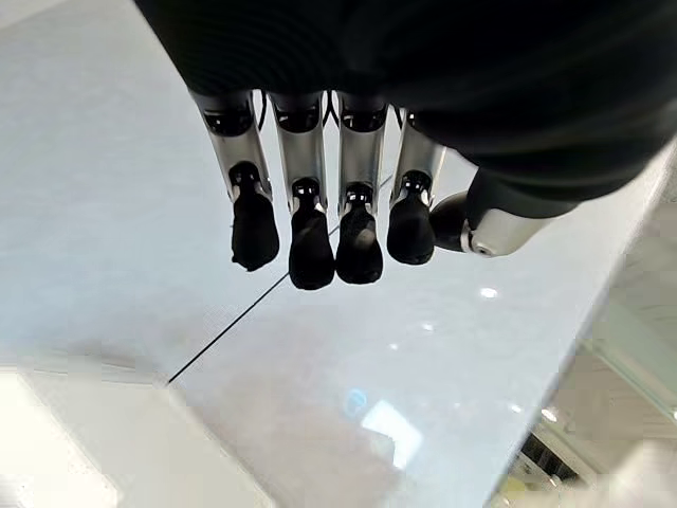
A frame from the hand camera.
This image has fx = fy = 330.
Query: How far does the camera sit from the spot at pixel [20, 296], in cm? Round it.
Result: 61 centimeters.
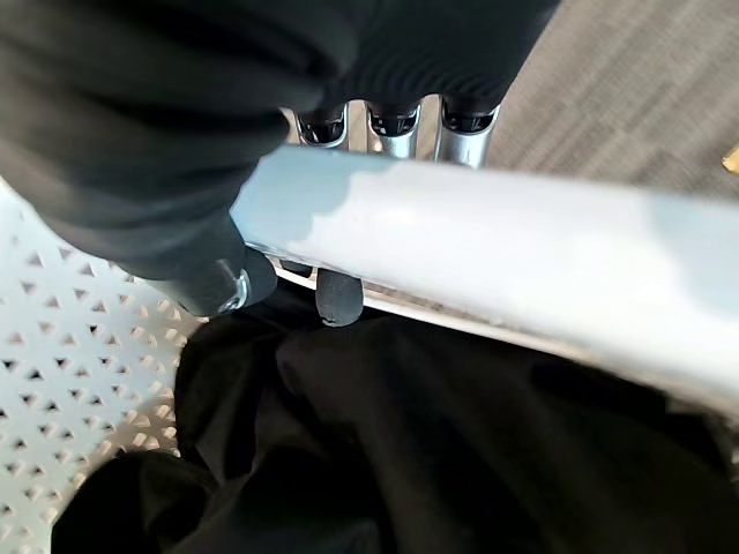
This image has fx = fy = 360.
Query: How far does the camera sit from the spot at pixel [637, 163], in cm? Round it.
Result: 58 centimeters.
